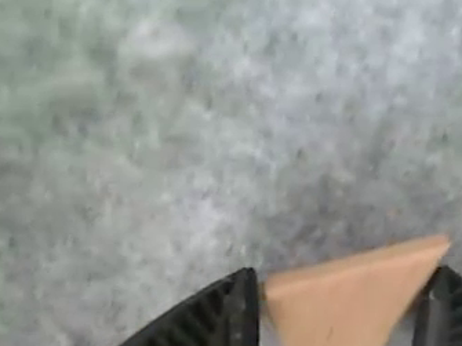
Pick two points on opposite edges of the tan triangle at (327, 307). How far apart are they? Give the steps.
True size ≈ 2.4 cm
Edge pixels: (275, 273), (384, 344)
Apparent size = sqrt((384 - 275)^2 + (344 - 273)^2) = 130 px
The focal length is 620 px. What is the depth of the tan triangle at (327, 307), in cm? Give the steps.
Distance = focal length * true size / apparent size = 620 * 2.4 / 130 = 11.4 cm
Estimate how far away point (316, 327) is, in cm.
11.7
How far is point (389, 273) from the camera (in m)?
0.114
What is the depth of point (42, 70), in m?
0.119
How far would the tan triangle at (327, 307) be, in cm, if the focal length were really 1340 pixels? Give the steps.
Distance = focal length * true size / apparent size = 1340 * 2.4 / 130 = 24.7 cm
